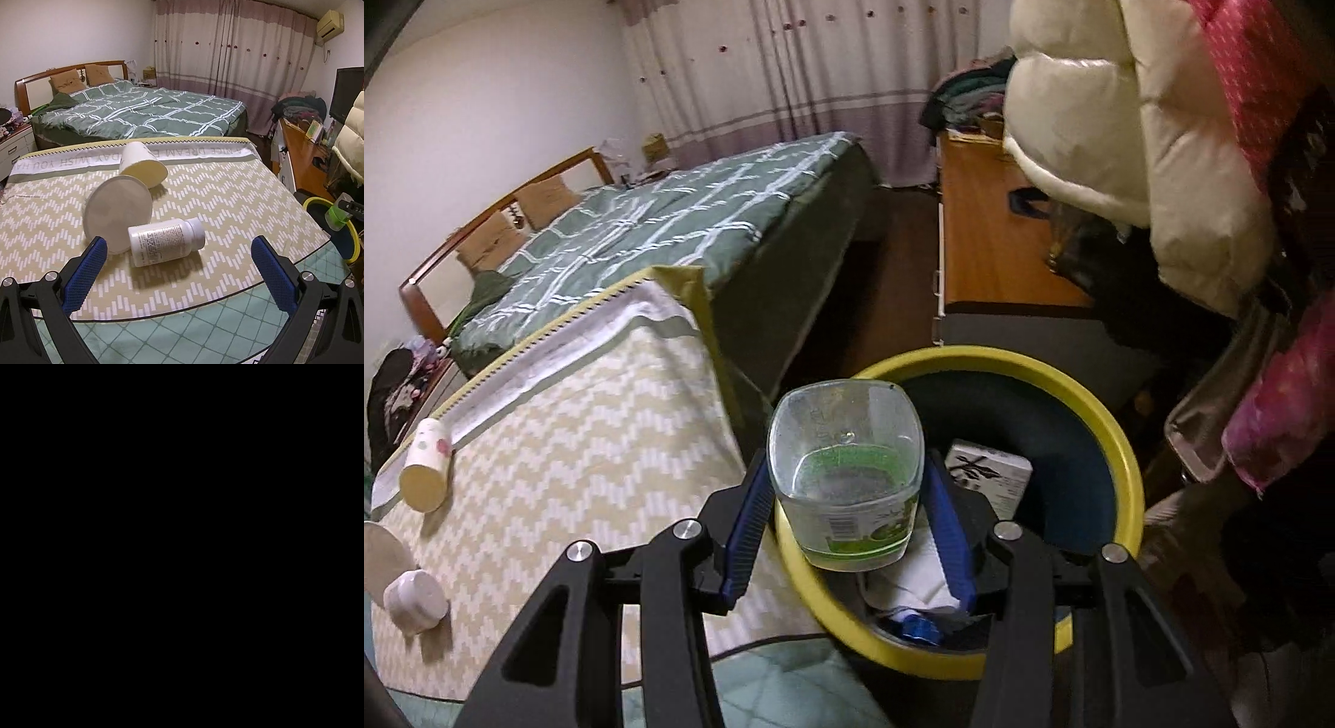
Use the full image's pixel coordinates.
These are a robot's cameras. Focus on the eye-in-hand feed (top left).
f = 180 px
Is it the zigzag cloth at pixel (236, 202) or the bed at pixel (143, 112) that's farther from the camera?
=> The bed lies farther out.
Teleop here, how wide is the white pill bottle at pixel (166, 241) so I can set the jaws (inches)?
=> My estimate is 1.8 in.
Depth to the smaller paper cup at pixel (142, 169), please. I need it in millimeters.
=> It's roughly 277 mm from the lens.
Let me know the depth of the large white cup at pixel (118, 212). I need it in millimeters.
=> The large white cup at pixel (118, 212) sits about 191 mm away.
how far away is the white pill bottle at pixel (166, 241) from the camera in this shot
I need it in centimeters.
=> Its depth is about 18.1 cm.
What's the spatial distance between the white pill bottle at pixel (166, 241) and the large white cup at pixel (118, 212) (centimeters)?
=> It's about 6.3 cm.
